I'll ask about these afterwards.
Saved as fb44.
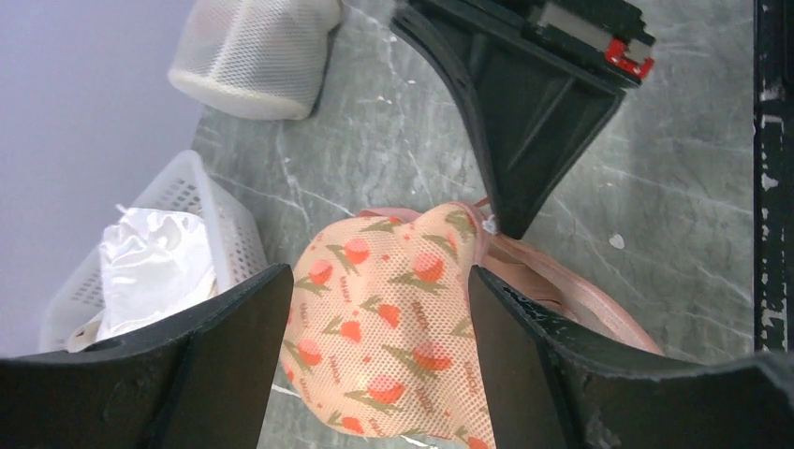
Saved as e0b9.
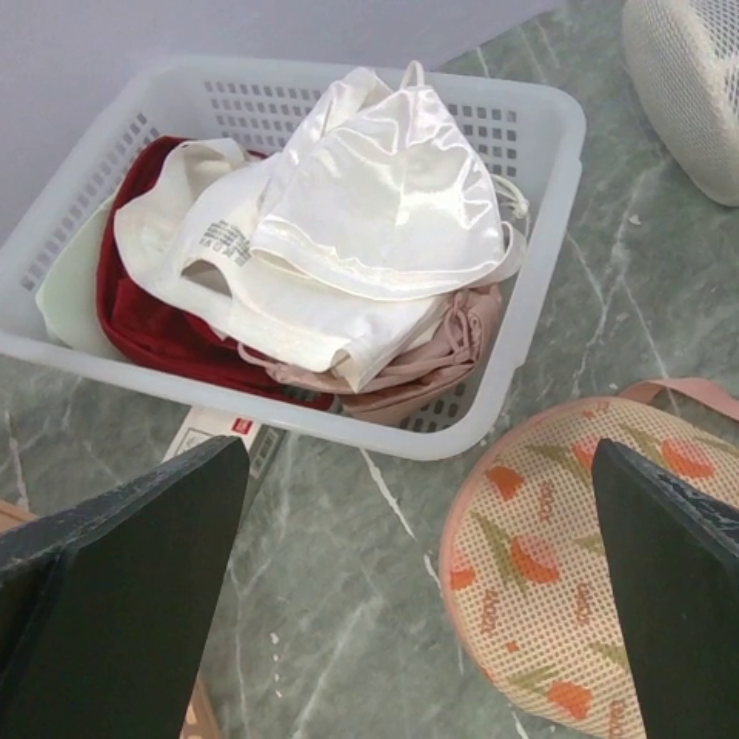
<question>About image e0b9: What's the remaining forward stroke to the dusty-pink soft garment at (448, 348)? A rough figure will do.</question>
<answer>19 cm.</answer>
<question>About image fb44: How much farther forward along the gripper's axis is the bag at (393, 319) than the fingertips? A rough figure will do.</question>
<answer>6 cm.</answer>
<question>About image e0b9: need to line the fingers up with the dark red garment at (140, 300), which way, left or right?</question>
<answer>Left.</answer>
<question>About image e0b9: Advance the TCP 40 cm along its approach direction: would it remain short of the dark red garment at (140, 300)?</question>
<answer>No.</answer>
